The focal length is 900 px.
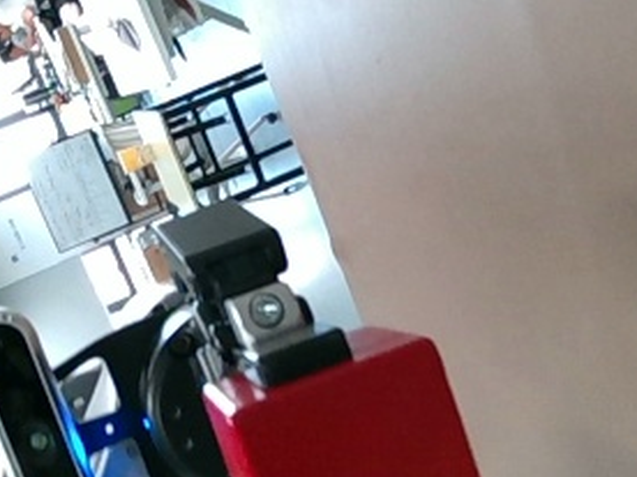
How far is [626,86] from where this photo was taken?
586 mm

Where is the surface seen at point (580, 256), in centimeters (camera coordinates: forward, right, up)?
(72.4, 20.7, -1.6)

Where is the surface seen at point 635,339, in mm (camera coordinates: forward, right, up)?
(694, 242, -79)

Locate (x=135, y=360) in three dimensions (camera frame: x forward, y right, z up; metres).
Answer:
(0.368, -0.077, -0.051)

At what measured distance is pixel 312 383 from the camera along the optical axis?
24.3 cm

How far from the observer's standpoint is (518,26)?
2.223 ft

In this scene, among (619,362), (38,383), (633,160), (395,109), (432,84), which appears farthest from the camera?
(395,109)

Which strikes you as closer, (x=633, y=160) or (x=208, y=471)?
(x=208, y=471)

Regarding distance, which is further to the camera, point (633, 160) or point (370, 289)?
point (370, 289)

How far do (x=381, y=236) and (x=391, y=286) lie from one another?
86 millimetres

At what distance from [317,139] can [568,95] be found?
66.4cm

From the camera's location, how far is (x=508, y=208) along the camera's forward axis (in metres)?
0.809

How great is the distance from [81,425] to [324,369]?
15.1cm

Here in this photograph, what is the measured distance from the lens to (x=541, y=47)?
65.9cm

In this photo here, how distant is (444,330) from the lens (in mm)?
1101

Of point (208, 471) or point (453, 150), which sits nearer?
point (208, 471)

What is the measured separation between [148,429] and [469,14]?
502 mm

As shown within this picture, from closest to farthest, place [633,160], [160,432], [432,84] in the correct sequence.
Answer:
[160,432] < [633,160] < [432,84]

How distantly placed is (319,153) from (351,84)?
0.830 ft

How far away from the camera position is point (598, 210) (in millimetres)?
671

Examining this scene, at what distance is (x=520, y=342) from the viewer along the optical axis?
0.905 m

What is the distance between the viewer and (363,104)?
1.047 metres

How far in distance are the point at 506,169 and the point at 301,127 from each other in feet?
1.973
